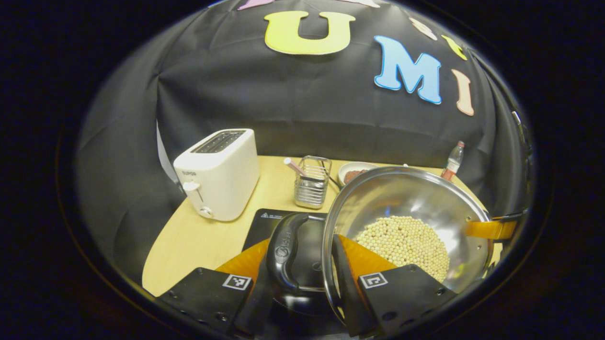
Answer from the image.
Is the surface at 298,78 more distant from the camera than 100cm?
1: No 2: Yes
1
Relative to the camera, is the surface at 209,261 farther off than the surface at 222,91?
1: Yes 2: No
2
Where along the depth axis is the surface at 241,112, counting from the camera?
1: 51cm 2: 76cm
1
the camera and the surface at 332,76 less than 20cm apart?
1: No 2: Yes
1
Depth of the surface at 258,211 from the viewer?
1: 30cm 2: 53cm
1
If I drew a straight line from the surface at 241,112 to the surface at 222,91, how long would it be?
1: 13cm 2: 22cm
1
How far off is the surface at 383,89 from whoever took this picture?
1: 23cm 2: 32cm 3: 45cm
3
